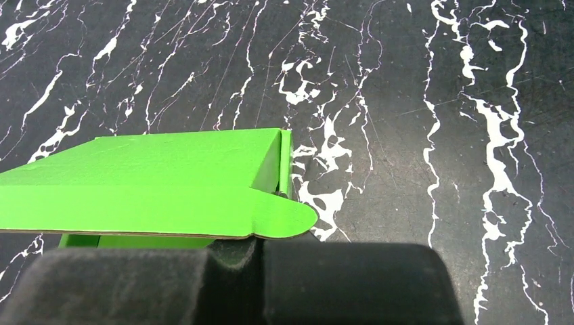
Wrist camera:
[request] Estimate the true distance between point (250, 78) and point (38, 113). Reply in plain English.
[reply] Between point (250, 78) and point (38, 113), the distance is 18.7 cm.
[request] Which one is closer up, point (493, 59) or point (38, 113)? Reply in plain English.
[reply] Of point (493, 59) and point (38, 113), nearest the camera position is point (493, 59).
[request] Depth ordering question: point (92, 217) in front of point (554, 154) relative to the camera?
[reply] yes
